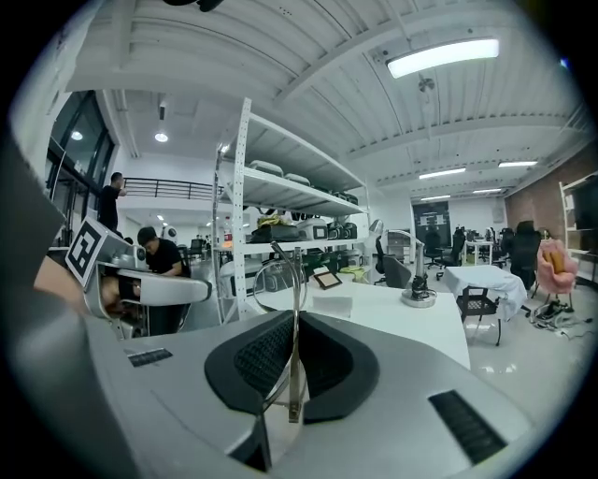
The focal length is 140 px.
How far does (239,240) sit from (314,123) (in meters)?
2.297

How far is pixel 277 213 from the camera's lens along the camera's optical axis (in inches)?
62.11

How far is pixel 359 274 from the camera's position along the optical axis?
61.62 inches

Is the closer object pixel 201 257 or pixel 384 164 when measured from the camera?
pixel 384 164

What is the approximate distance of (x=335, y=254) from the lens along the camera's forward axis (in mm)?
1626

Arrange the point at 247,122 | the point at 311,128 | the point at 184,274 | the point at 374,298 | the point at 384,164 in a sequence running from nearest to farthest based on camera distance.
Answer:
the point at 374,298 < the point at 247,122 < the point at 184,274 < the point at 311,128 < the point at 384,164

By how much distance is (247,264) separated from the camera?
0.932 m

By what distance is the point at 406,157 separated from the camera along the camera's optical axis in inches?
102.07

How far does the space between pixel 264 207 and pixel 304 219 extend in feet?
2.090

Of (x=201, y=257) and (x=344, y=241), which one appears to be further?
(x=201, y=257)

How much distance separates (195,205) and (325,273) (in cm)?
600.6

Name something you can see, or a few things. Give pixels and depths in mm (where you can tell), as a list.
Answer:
- thin wire-framed glasses (288, 281)
- case (333, 306): 494 mm
- office chair (487, 304)

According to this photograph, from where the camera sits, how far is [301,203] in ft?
4.881

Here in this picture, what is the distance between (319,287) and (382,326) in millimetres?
451

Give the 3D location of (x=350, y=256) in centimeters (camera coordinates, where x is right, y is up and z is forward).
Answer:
(68.7, -24.3, 181.4)

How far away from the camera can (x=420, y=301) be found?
42.0 centimetres

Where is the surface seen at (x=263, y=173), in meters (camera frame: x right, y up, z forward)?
(-0.209, 0.382, 0.770)

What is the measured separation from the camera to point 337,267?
1.588 m
